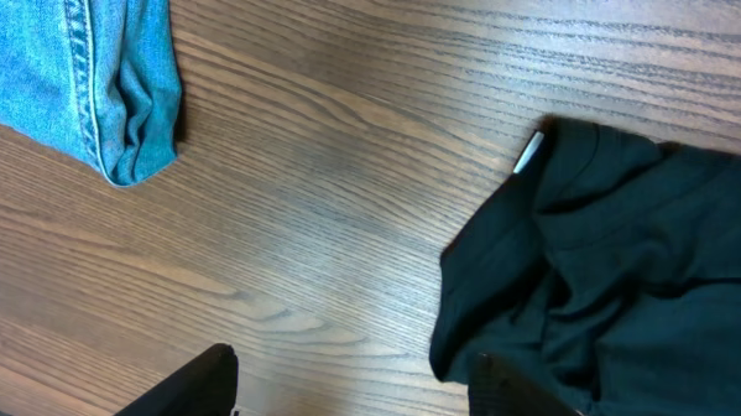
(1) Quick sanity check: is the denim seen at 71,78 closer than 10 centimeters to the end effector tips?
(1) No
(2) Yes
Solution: (1) No
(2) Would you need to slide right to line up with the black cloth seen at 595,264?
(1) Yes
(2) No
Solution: (1) Yes
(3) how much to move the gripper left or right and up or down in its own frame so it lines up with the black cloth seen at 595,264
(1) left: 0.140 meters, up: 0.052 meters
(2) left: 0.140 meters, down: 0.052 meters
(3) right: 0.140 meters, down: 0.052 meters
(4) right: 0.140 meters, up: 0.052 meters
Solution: (3) right: 0.140 meters, down: 0.052 meters
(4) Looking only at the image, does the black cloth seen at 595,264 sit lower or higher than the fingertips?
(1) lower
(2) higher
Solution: (2) higher
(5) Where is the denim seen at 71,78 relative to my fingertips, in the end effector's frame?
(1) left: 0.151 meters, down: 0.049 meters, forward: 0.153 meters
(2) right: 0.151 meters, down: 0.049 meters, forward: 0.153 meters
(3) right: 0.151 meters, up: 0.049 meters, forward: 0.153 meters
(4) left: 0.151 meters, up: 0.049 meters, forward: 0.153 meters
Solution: (4) left: 0.151 meters, up: 0.049 meters, forward: 0.153 meters
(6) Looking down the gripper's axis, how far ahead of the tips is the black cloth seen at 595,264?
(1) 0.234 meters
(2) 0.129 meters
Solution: (2) 0.129 meters
